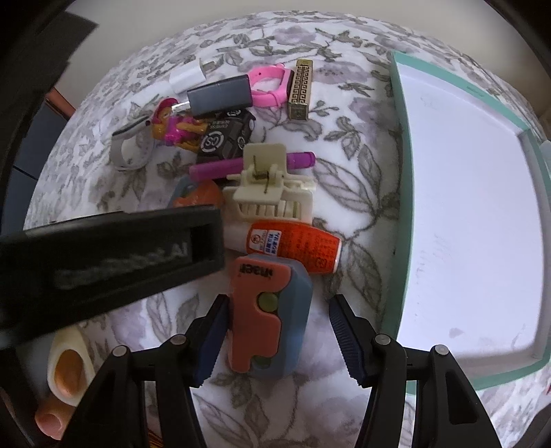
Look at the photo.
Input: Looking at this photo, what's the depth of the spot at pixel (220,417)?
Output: Around 4.4 inches.
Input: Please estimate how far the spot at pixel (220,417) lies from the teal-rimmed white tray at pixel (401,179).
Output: Around 8.5 inches.
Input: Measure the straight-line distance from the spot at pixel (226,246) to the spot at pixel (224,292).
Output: Around 1.2 inches.
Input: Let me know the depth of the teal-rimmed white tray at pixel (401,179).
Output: Around 4.9 inches.
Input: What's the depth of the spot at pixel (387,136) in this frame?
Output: Around 5.6 inches.
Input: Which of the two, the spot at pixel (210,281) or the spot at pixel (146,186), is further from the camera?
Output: The spot at pixel (146,186).
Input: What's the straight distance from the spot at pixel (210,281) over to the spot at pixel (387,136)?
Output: Around 7.0 inches.
